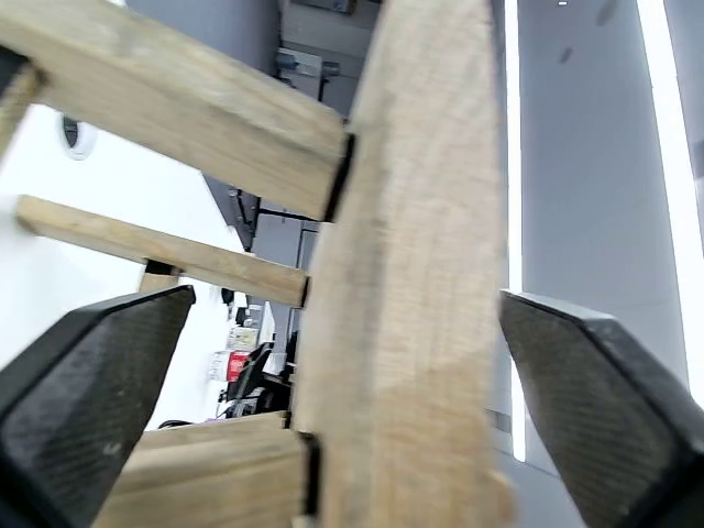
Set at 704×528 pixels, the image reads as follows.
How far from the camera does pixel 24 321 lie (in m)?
0.256

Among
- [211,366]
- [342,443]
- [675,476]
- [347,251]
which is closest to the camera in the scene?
[675,476]

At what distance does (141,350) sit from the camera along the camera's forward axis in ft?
0.226

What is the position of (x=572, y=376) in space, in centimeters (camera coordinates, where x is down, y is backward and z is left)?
(1.8, -6.2, -4.1)

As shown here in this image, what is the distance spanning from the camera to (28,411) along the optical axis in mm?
42

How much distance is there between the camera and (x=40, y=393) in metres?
0.044

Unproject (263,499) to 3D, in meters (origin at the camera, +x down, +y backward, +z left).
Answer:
(0.046, -0.071, 0.019)

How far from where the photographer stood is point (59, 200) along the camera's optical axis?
279 millimetres

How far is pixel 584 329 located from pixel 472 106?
4.6 cm

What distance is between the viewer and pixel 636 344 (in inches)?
2.23

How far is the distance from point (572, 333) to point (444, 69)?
0.055 meters

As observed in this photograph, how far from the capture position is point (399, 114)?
0.058m

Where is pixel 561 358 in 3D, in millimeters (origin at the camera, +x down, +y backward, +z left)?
(15, -65, -41)

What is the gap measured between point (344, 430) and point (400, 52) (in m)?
0.070

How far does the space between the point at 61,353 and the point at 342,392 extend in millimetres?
47

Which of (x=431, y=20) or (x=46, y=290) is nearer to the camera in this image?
(x=431, y=20)

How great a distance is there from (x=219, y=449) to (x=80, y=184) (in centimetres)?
33.9

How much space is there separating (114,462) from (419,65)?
95mm

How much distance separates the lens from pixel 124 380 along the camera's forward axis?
0.206 ft

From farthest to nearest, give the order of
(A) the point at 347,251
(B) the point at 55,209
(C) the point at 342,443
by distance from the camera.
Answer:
(B) the point at 55,209 → (A) the point at 347,251 → (C) the point at 342,443

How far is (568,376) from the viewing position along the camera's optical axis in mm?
63

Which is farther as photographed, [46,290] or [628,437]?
[46,290]

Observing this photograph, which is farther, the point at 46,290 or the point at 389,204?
the point at 46,290
